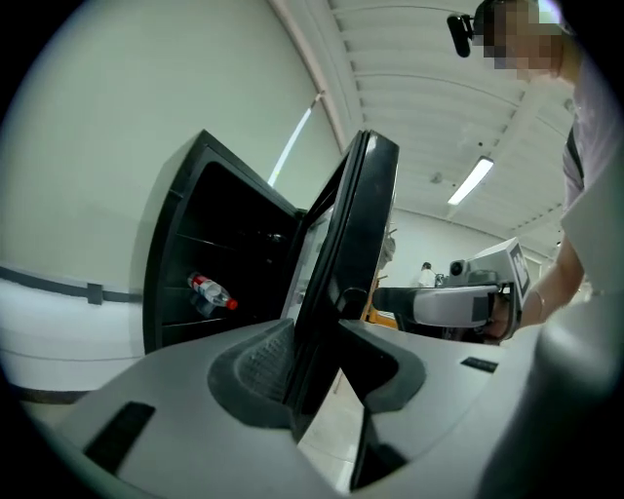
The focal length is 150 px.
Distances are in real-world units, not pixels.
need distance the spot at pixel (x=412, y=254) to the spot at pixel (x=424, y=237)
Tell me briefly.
Somewhere around 0.55 metres.
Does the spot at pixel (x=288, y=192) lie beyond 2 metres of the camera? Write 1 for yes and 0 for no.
0
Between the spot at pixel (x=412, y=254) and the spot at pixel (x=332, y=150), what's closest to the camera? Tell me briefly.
The spot at pixel (x=332, y=150), I think.
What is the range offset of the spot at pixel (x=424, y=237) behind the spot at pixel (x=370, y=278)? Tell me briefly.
Roughly 2.98 metres.
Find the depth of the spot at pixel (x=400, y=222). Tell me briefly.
3.38 metres or so.
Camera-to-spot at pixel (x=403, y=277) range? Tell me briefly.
Maybe 3.07 metres.
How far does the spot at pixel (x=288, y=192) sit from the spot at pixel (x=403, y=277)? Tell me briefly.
It's about 3.16 metres.
